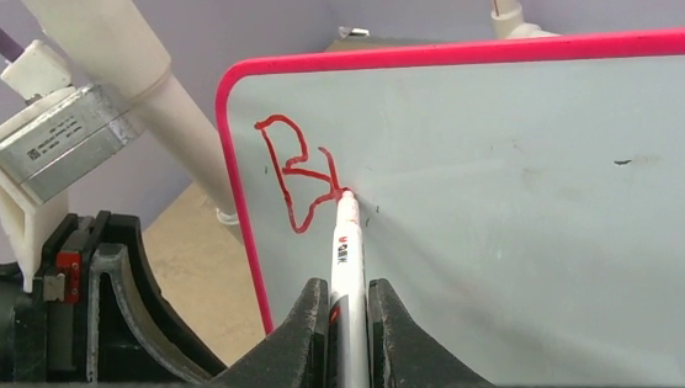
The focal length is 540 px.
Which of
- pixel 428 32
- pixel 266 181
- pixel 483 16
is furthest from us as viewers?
pixel 428 32

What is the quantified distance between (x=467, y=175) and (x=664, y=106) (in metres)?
0.06

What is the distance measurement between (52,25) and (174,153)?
73 mm

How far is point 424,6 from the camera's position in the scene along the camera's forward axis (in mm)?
716

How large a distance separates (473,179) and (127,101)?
0.15 m

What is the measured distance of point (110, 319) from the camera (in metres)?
0.20

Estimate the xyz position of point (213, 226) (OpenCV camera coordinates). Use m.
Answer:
(-0.144, 0.036, 0.602)

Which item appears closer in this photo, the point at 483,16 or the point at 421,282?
the point at 421,282

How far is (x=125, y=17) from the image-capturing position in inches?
8.56

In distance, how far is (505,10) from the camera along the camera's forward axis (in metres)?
0.59

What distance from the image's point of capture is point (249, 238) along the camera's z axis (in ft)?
0.82

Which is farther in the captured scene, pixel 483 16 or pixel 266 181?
pixel 483 16

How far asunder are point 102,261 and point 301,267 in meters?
0.08

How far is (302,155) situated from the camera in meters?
0.21

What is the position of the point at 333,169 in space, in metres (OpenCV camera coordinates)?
(-0.003, -0.009, 0.205)

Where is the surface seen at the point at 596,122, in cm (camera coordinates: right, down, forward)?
(6.9, -1.9, 14.5)

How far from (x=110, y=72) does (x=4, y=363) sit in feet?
0.39

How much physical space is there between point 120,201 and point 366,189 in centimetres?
50.9

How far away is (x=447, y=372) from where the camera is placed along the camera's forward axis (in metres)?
0.08

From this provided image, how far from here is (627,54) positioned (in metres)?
0.14

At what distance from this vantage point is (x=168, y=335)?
24.4 cm

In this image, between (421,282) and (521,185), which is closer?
(521,185)

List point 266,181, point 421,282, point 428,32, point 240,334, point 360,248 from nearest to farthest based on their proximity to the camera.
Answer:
1. point 360,248
2. point 421,282
3. point 266,181
4. point 240,334
5. point 428,32
